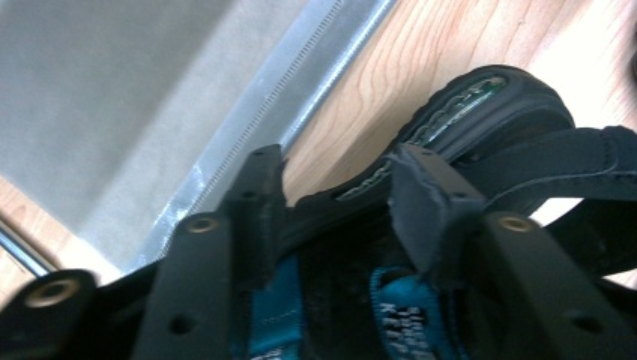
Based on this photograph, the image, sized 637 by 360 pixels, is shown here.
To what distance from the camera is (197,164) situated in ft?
0.639

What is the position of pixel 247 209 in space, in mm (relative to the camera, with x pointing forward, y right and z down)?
(80, -17, 7)

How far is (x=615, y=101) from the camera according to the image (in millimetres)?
169

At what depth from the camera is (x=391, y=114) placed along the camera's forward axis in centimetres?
18.3

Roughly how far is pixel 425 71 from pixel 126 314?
0.577 ft

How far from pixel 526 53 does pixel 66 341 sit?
8.58 inches

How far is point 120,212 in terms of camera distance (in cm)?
20.0

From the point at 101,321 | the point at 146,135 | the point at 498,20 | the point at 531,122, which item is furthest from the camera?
the point at 146,135

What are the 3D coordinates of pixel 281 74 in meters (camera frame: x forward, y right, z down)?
(0.190, -0.022, -0.062)

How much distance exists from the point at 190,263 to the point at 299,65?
0.151 meters

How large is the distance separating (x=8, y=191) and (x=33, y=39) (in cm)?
9.9

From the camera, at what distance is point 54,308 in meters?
0.055

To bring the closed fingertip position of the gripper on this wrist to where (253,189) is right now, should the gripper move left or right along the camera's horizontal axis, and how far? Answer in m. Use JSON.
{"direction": "left", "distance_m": 0.022}

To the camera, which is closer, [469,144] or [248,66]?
[469,144]

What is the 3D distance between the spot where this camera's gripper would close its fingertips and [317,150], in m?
0.081

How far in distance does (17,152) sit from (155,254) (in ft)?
0.376

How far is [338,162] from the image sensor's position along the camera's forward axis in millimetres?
186

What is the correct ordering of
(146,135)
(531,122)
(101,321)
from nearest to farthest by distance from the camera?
(101,321)
(531,122)
(146,135)

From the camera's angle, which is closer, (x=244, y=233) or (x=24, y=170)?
(x=244, y=233)

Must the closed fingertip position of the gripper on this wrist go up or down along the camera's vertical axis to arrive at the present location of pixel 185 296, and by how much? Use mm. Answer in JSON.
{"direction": "down", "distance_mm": 24}

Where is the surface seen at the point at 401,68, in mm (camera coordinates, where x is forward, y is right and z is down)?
(183, 47, -63)

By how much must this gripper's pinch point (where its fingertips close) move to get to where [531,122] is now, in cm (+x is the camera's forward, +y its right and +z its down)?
(1.9, 7.9, -1.8)

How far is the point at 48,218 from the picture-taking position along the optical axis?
0.676 ft

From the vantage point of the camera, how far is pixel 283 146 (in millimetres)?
188

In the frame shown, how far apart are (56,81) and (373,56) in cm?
20.0

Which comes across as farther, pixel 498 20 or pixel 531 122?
pixel 498 20

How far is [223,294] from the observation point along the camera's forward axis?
0.182ft
